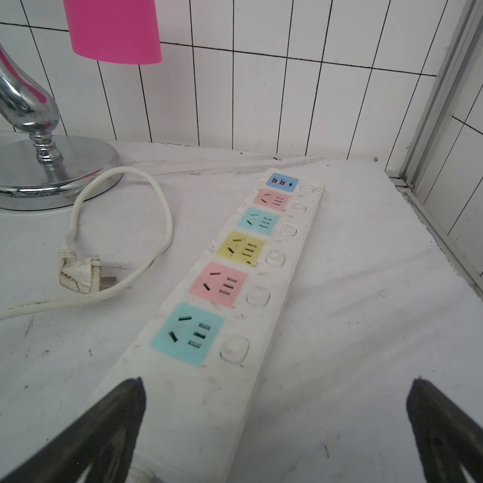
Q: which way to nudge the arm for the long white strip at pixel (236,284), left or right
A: left
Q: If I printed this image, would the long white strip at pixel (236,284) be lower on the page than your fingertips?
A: no
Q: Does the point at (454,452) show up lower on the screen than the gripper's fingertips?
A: yes
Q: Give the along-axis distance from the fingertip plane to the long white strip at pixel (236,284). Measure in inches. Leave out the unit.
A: 4.3
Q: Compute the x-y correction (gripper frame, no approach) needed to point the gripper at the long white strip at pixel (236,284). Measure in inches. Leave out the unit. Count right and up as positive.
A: -1.3, -1.3
